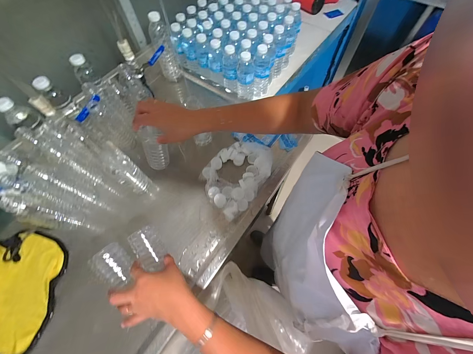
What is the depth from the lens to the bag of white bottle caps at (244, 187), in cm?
57.2
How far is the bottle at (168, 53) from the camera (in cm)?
67.5
